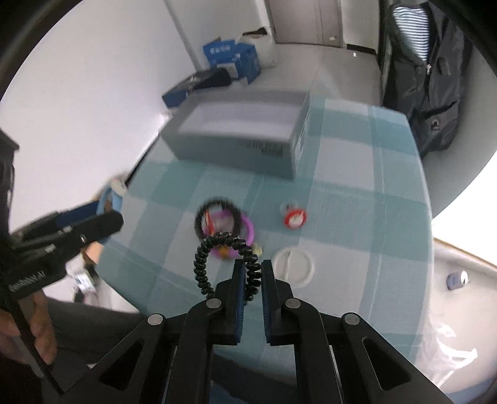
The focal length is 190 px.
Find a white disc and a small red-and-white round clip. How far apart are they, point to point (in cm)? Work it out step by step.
White disc: at (294, 267), depth ~ 17.3 cm
Small red-and-white round clip: at (295, 218), depth ~ 18.2 cm
Gap in the image plane ~ 4.6 cm
Depth gap = 18.2 - 17.3 = 0.9 cm
Distance = sqrt(gap in the image plane**2 + depth gap**2) = sqrt(4.6**2 + 0.9**2) = 4.7 cm
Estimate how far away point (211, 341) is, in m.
0.057
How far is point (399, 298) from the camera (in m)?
0.131
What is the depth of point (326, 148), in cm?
22.3
